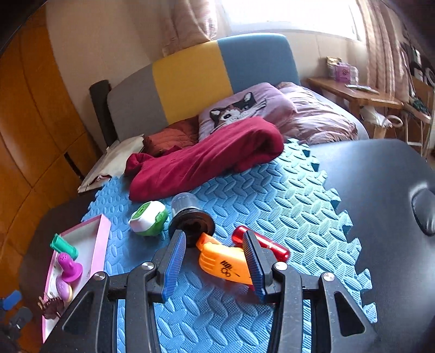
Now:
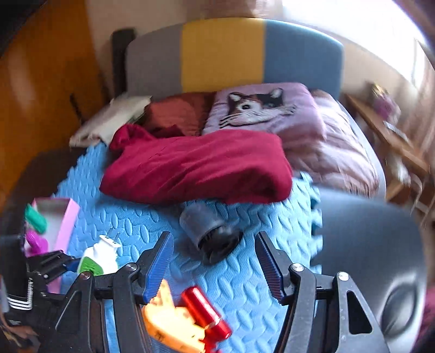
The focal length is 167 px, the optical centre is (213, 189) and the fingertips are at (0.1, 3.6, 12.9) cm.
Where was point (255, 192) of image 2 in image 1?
[258, 148]
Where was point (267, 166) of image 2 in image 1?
[259, 127]
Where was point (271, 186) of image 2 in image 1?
[267, 139]
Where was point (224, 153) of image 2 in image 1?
[225, 137]
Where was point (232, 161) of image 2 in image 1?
[233, 137]
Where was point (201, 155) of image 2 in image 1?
[208, 146]
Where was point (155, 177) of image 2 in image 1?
[176, 172]
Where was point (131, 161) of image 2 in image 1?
[152, 170]
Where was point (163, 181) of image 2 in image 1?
[185, 172]
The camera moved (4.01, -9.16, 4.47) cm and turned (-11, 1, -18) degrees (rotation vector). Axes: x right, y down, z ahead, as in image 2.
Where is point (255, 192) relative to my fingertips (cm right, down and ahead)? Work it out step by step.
Match in image 1: (258, 148)
Lens distortion: small
Corrected for the turn = (258, 148) rotated by (11, -1, 18) degrees = (274, 130)
Shift in y = 130 - 192 = -62 px
Pixels from centre = 130 - 189 = -59 px
Depth = (focal length * move down - pixels from centre * move ahead) / shift = (167 * (-9.16) - (-59) * 4.47) / (-62) = (-1529.72 - (-263.73)) / (-62) = -1265.99 / (-62) = 20.4 cm
Right of the camera = (x - centre x) * depth / focal length = (255 - 213) * 20.4 / 167 = 5.1 cm
Down from the camera = (y - centre y) * depth / focal length = (192 - 189) * 20.4 / 167 = 0.4 cm
Offset = (right, down, depth) - fingertips = (5.1, 0.4, 20.4) - (0.1, 3.6, 12.9) = (5.0, -3.2, 7.5) cm
If I closed now, would that point be between the fingertips? no
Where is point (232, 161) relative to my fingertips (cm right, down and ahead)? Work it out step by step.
Match in image 1: (233, 137)
Lens distortion: small
Corrected for the turn = (233, 137) rotated by (11, -1, 18) degrees = (253, 109)
Shift in y = 109 - 161 = -52 px
Pixels from centre = 109 - 189 = -80 px
Depth = (focal length * move down - pixels from centre * move ahead) / shift = (167 * (-9.16) - (-80) * 4.47) / (-52) = (-1529.72 - (-357.6)) / (-52) = -1172.12 / (-52) = 22.5 cm
Right of the camera = (x - centre x) * depth / focal length = (232 - 213) * 22.5 / 167 = 2.6 cm
Down from the camera = (y - centre y) * depth / focal length = (161 - 189) * 22.5 / 167 = -3.8 cm
Offset = (right, down, depth) - fingertips = (2.6, -3.8, 22.5) - (0.1, 3.6, 12.9) = (2.5, -7.4, 9.6) cm
If I closed now, would that point be between the fingertips? no
